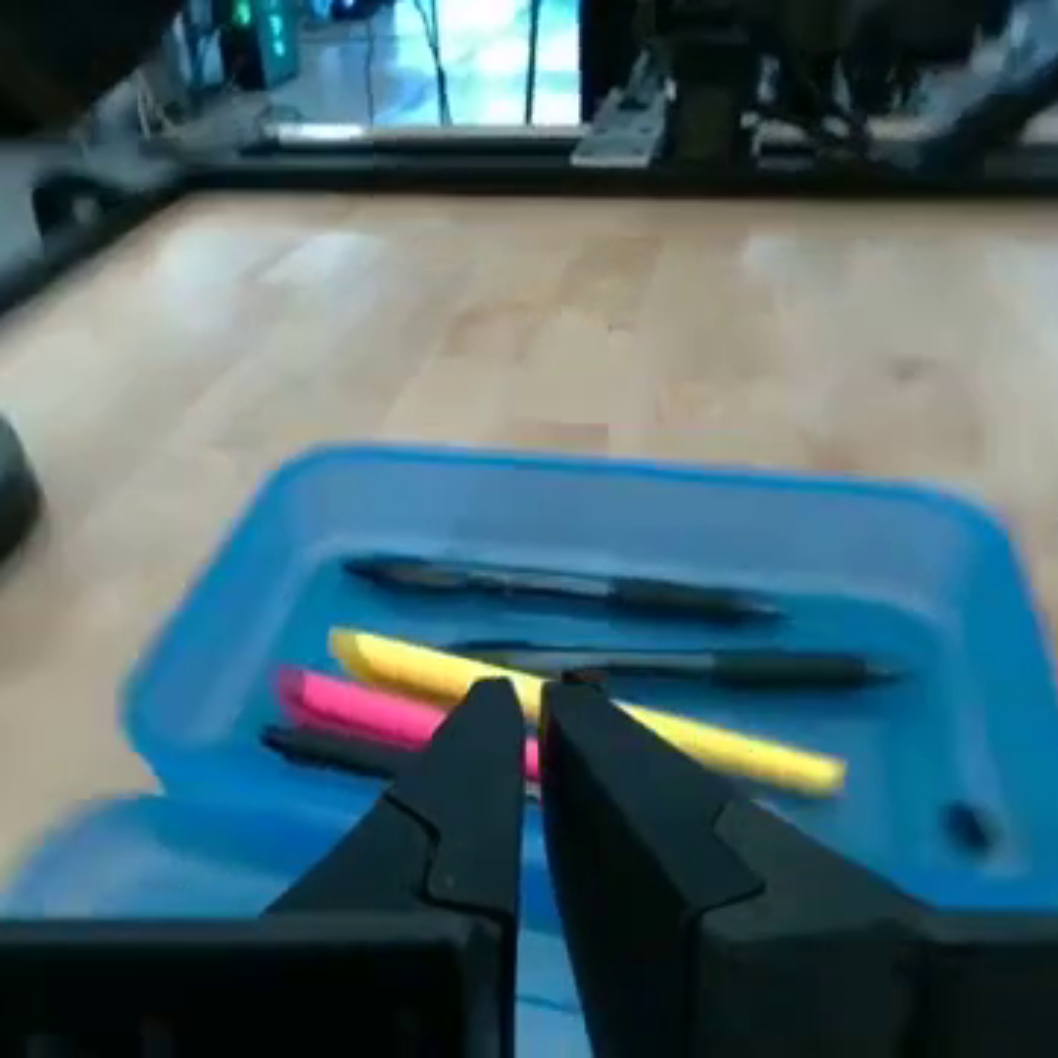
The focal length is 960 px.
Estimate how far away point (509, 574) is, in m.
0.320
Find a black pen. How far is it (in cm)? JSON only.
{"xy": [645, 598], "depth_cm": 30.5}
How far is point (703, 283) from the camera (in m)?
0.532
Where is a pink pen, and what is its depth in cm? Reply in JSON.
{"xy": [339, 706], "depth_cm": 27.1}
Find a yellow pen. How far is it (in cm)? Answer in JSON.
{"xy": [392, 662], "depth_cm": 27.8}
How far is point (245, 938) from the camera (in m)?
0.036
